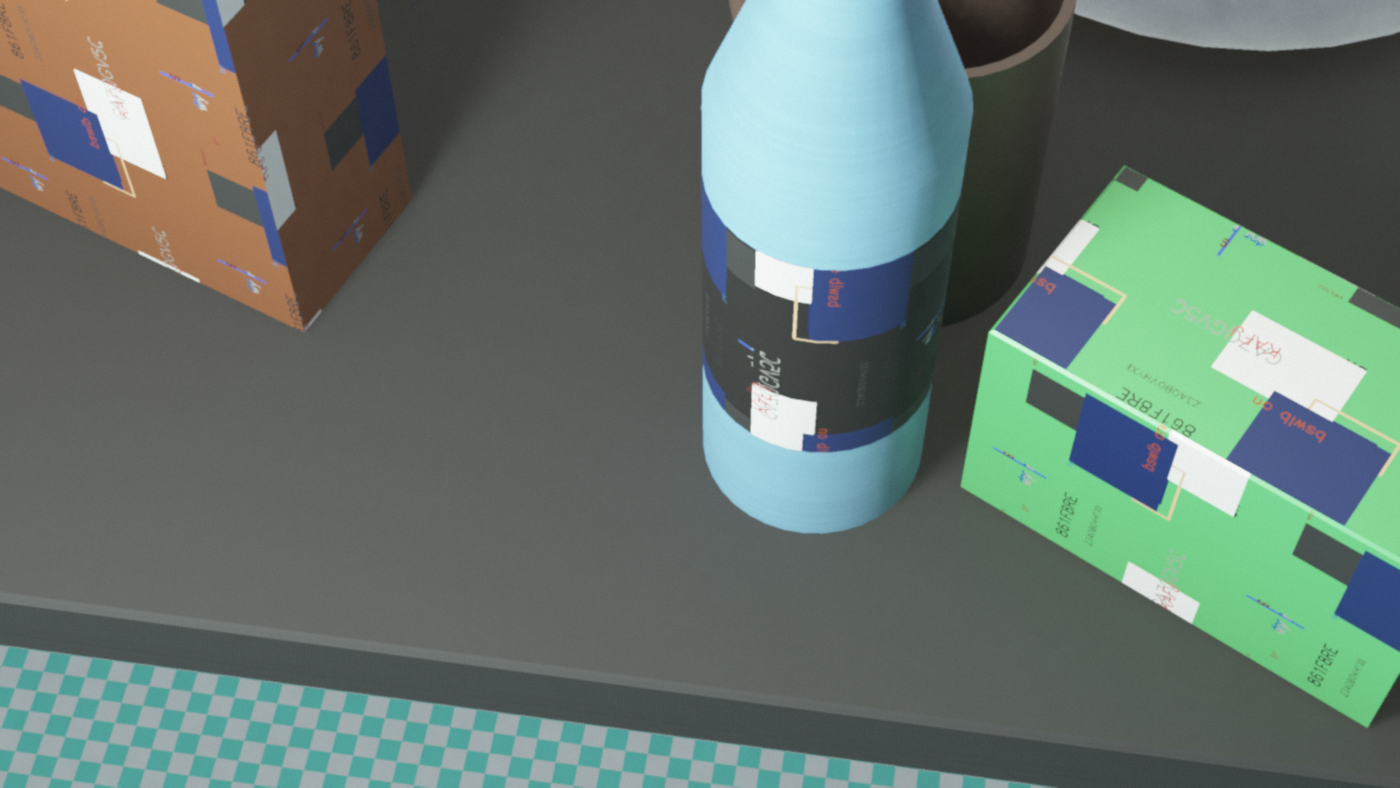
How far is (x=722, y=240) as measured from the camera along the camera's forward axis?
0.494 metres

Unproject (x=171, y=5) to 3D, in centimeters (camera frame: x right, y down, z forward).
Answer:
(-12.6, -9.2, 51.5)

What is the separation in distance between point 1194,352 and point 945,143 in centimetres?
9.6

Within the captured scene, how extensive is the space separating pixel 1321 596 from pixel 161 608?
0.292 metres

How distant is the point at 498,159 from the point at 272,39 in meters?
0.126

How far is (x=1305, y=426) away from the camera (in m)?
0.508

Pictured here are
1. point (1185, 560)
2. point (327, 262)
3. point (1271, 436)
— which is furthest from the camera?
point (327, 262)

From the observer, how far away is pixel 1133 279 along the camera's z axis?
532 mm

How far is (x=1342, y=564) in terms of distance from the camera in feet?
1.646

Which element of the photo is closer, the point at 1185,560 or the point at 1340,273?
the point at 1185,560

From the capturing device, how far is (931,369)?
544mm

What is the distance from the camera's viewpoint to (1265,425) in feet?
1.667

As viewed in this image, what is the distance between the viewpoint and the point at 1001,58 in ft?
1.981

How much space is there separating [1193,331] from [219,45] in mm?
244

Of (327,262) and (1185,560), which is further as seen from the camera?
(327,262)

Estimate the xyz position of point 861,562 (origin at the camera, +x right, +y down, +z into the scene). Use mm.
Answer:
(43, 44, 571)

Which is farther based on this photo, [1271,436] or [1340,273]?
[1340,273]

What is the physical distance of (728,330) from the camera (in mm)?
520

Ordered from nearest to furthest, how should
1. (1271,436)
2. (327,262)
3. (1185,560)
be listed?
(1271,436) → (1185,560) → (327,262)

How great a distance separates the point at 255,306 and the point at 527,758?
3.239 feet

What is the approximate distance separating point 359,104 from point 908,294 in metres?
0.175

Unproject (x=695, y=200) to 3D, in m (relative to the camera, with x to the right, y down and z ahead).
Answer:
(-0.001, -0.057, 0.640)

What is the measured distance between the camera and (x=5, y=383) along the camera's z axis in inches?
23.79
